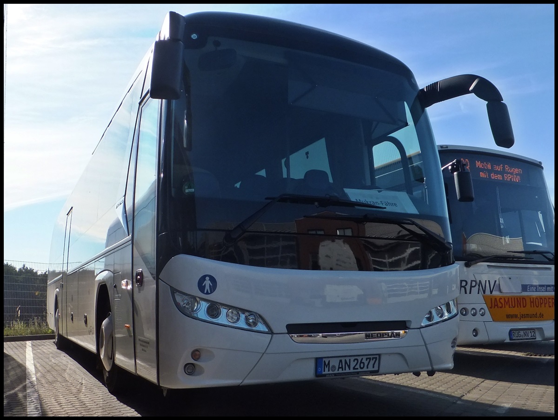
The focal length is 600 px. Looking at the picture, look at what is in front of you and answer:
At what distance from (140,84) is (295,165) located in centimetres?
202

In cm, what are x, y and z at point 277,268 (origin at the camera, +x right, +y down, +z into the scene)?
(-1, 45, 460)

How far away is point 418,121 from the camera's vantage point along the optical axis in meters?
5.85

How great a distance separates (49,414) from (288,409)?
227 centimetres

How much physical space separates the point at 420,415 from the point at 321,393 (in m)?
1.50

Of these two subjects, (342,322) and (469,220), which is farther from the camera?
(469,220)

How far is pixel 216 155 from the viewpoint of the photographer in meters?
4.76

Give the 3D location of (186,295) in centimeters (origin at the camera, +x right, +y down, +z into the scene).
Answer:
(-67, 62, 440)

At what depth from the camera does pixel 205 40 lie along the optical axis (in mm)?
5035

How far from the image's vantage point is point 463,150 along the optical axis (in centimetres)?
910

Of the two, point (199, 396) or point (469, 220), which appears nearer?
point (199, 396)

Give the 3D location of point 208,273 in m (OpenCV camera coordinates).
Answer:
(-0.52, 0.46, 4.39)

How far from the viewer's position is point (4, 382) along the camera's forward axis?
8.11 meters

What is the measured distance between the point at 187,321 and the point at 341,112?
233 centimetres

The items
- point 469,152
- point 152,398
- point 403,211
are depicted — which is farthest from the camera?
point 469,152

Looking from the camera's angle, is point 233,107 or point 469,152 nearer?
point 233,107

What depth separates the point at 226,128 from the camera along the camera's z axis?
488cm

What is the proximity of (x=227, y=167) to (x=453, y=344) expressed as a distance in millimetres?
2573

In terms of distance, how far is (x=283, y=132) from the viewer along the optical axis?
16.6ft

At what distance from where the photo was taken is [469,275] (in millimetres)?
8445

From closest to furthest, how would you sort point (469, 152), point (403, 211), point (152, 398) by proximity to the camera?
point (403, 211) → point (152, 398) → point (469, 152)

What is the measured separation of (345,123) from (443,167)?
3598mm

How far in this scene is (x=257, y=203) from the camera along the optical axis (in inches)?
183
